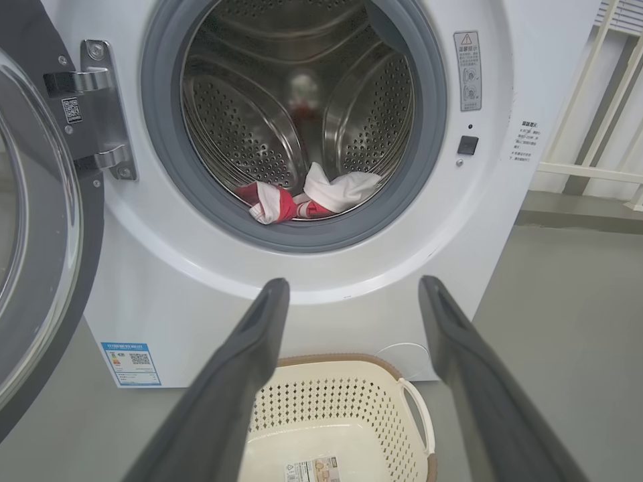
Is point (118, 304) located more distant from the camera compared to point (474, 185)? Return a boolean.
True
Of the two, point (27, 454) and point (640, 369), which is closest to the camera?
Point (27, 454)
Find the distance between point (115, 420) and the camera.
22.3 inches
